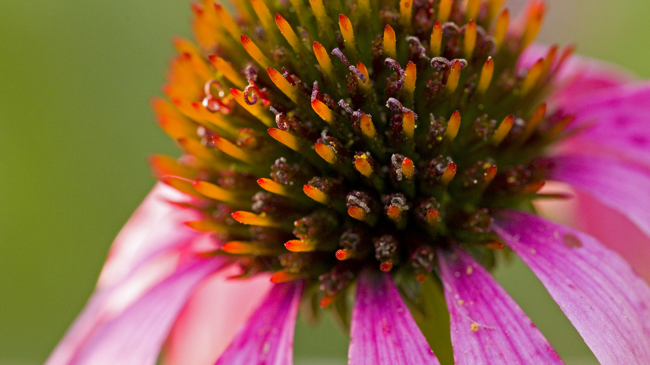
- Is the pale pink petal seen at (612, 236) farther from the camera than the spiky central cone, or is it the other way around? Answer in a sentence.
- Of the pale pink petal seen at (612, 236) and the spiky central cone, the camera is farther from the pale pink petal.
